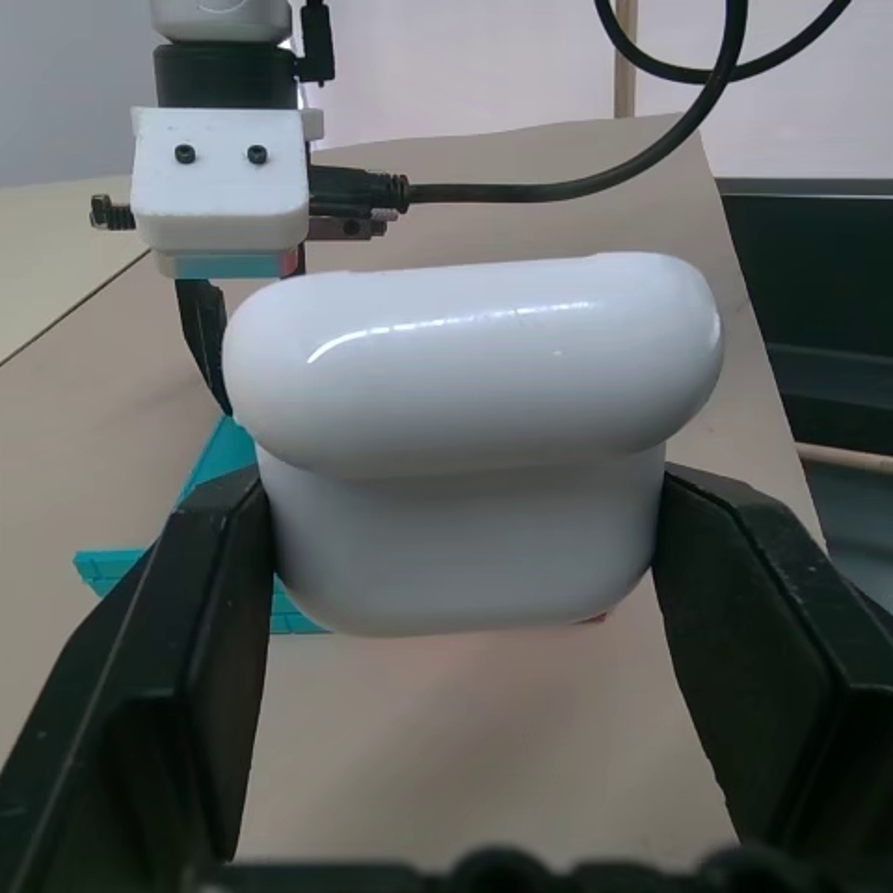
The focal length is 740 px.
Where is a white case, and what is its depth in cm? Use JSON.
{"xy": [475, 438], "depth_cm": 7.4}
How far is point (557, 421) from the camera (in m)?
0.073
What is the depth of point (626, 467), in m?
0.084
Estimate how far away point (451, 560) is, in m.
0.089
